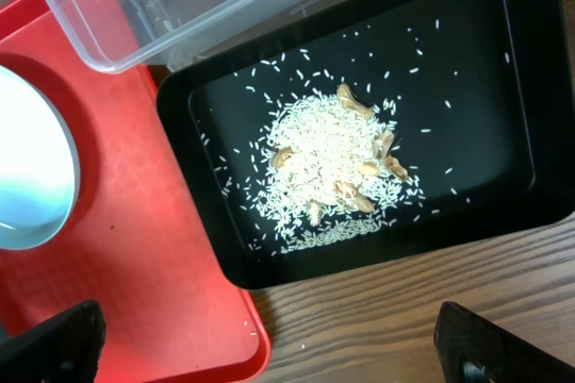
Only counting the approach direction, the red rectangular serving tray at pixel column 129, row 259 is forward of the fingertip plane by 0.218 m.
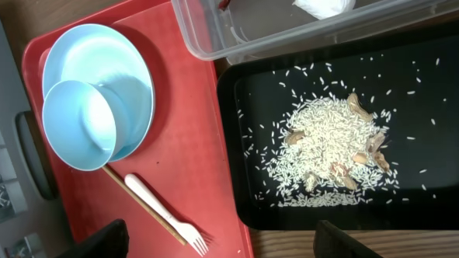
Only counting the approach direction, the pale blue plate at pixel column 94, row 57 is forward of the fingertip plane by 0.289 m.
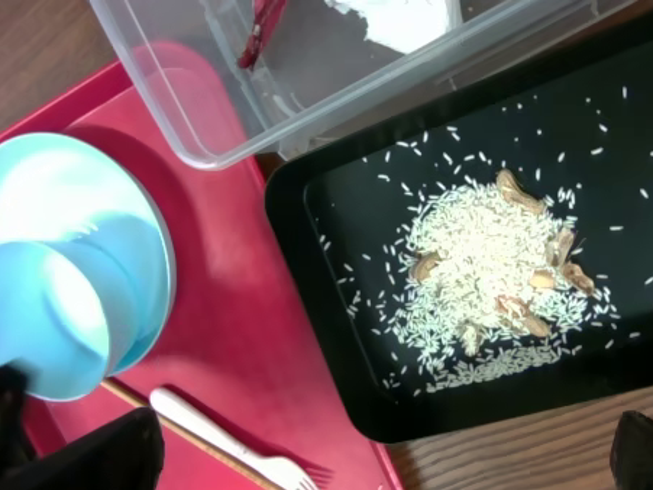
Only counting the approach direction, the wooden chopstick at pixel column 125, row 393 is forward of the fingertip plane by 0.223 m.
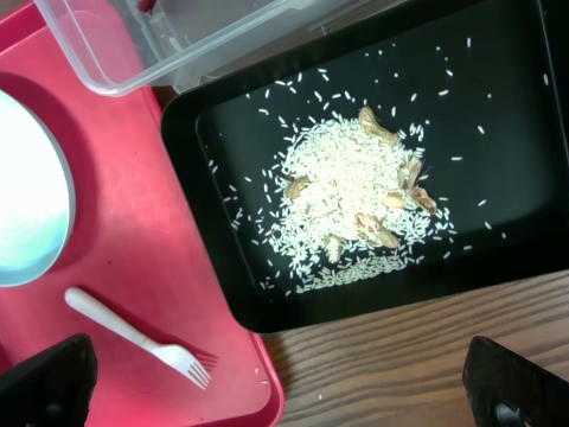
Only counting the approach direction, the red rectangular serving tray at pixel column 134, row 259 is forward of the fingertip plane by 0.221 m.
